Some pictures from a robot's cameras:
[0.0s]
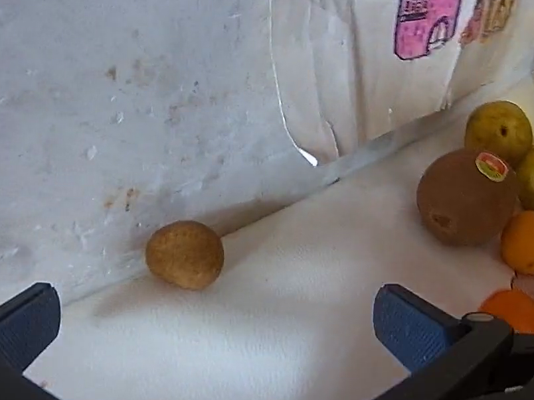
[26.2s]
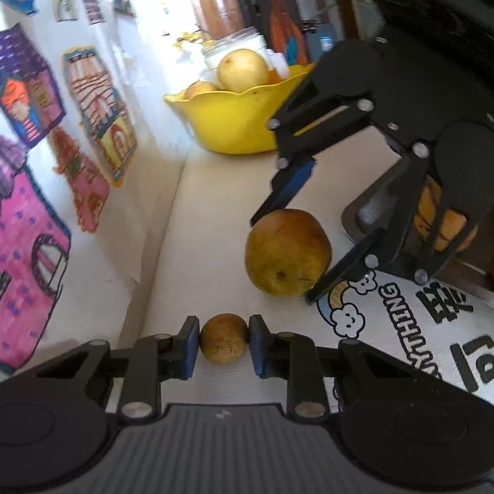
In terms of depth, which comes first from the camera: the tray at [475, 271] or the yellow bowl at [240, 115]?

the tray

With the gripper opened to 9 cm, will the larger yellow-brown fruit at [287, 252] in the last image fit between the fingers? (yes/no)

yes

